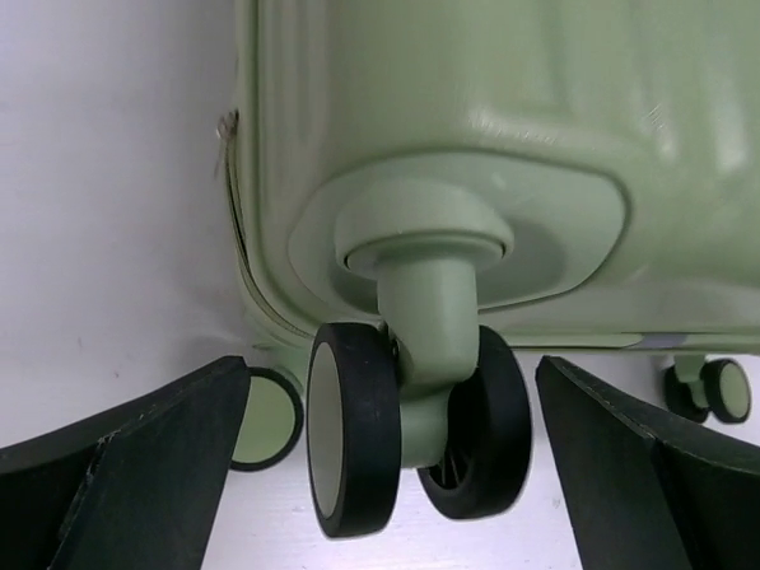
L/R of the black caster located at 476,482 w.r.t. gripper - Right
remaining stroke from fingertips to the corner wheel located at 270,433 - 0.04 m
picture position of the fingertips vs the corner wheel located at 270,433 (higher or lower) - Higher
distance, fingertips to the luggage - 0.07 m
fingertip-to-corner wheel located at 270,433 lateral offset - Left by 0.07 m
